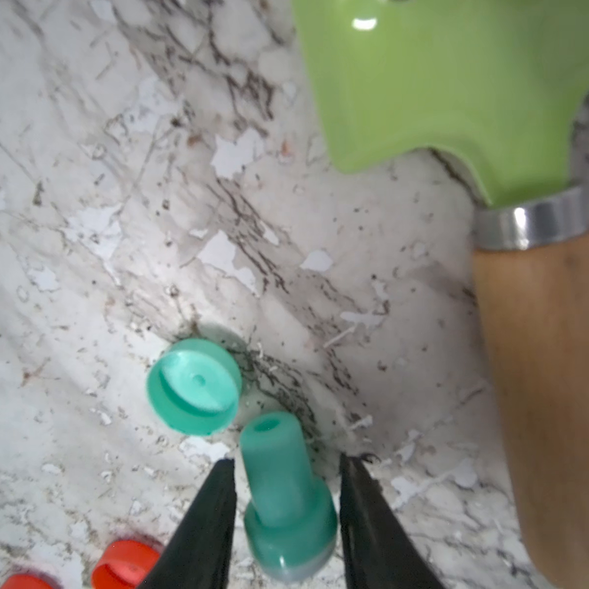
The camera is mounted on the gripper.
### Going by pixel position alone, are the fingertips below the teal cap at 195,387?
Yes.

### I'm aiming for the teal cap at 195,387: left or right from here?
Left.

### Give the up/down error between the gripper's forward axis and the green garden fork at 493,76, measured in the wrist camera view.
Up by 9.4 cm.

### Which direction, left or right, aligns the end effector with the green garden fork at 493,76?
Right.

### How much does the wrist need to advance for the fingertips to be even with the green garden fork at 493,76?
1.2 cm.

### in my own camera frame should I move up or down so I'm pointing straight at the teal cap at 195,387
Up.

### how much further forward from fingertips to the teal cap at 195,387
1.4 cm.

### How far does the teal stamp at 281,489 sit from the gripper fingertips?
1.1 cm.

